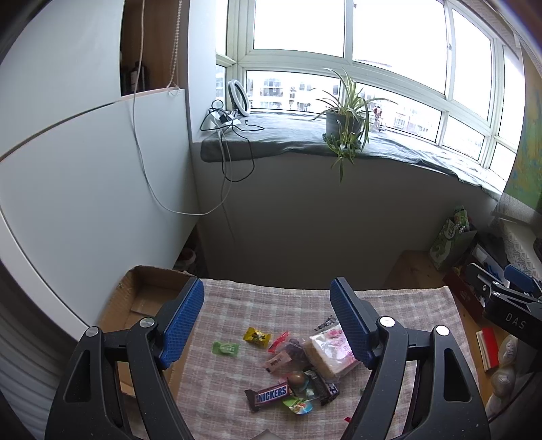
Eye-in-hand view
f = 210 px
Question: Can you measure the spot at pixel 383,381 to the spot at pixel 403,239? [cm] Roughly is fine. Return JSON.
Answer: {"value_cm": 98}

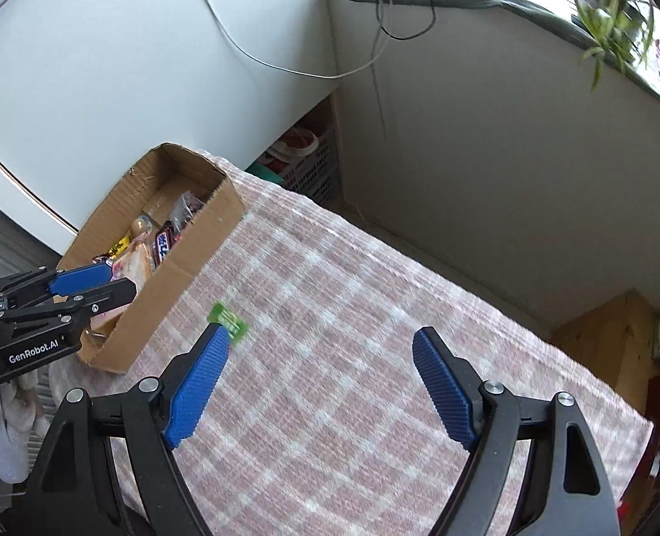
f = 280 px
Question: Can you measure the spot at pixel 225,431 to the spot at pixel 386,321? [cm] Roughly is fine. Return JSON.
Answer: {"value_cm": 18}

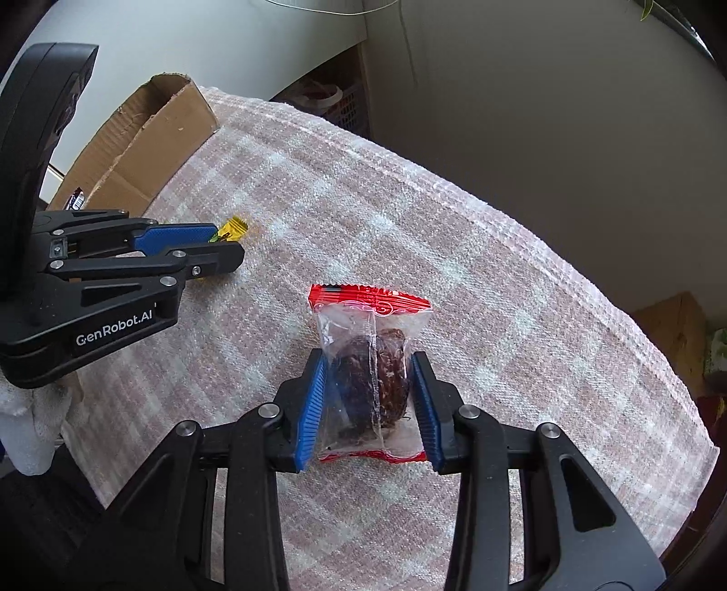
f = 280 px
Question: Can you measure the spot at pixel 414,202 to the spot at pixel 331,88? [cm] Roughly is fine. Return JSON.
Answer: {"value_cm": 58}

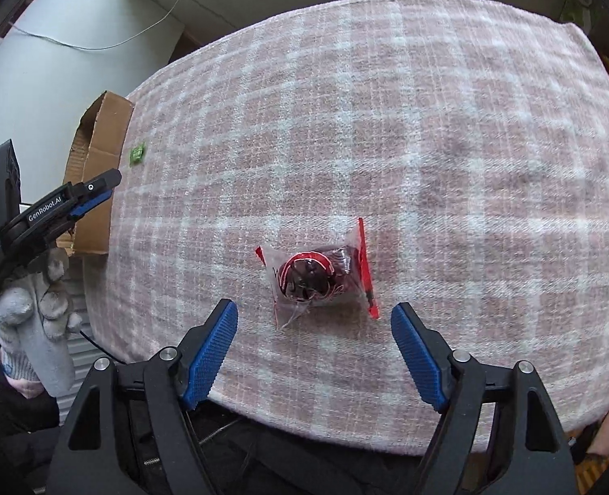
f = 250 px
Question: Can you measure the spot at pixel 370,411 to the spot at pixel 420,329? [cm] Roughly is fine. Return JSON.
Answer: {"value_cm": 10}

